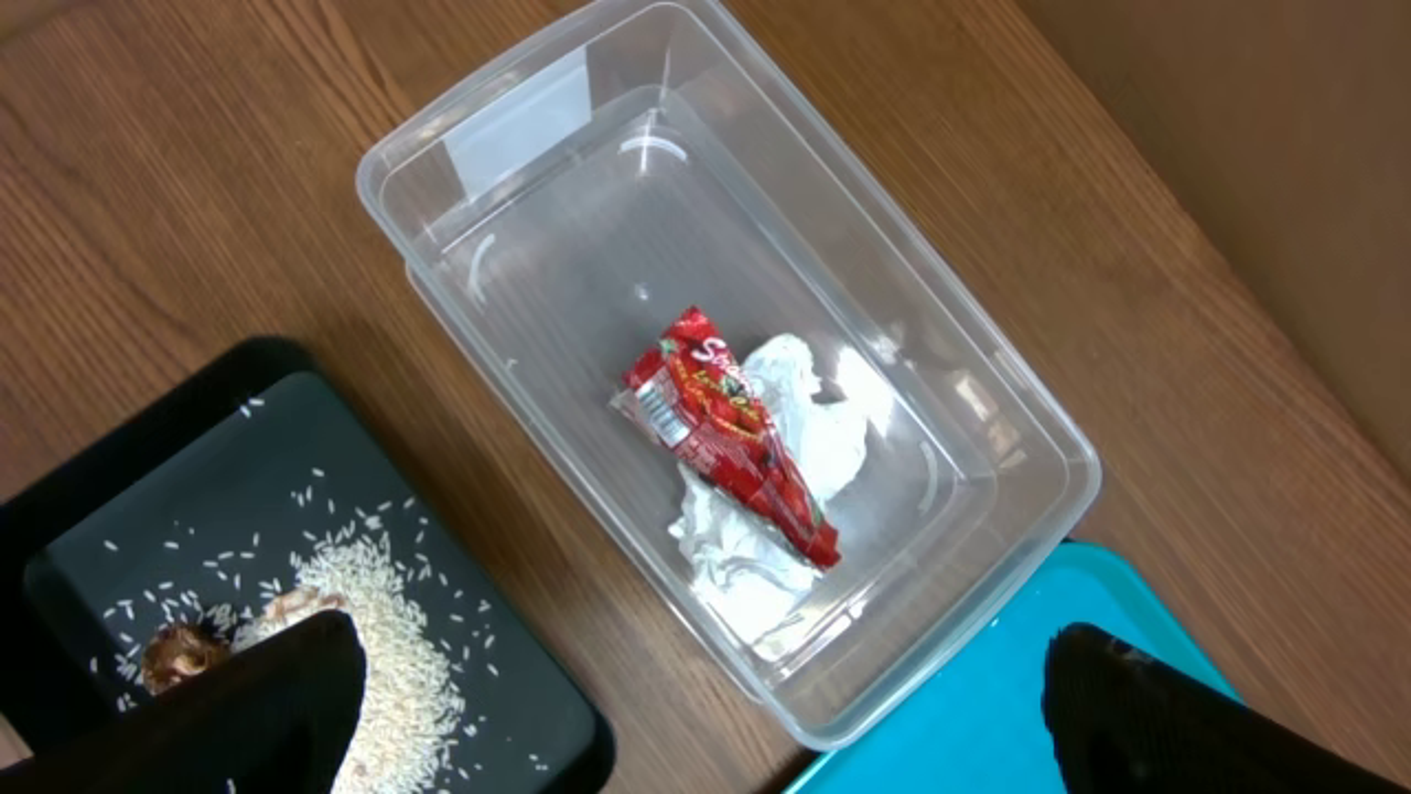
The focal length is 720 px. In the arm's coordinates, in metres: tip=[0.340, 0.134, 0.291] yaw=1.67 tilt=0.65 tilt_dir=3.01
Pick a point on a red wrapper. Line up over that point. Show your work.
Red wrapper: pixel (693, 404)
Spot straight below the gripper: (610, 557)
Offset right in the image ≈ 0.033 m
Offset up in the image ≈ 0.073 m
Image right, in the arm's axes = (cos(yaw), sin(yaw)) = (cos(1.67), sin(1.67)) = (-0.099, 0.995)
Image up, in the arm's axes = (-sin(yaw), cos(yaw)) = (-0.995, -0.099)
Move = offset right · image right + offset up · image up = 0.033 · (-0.099, 0.995) + 0.073 · (-0.995, -0.099) = (-0.076, 0.026) m
New position = tip + move = (0.340, 0.134) + (-0.076, 0.026) = (0.264, 0.160) m
Distance to move = √((-0.076)² + 0.026²) = 0.080 m
Already lined up (within 0.02 m)? 0.080 ≥ 0.02, so no
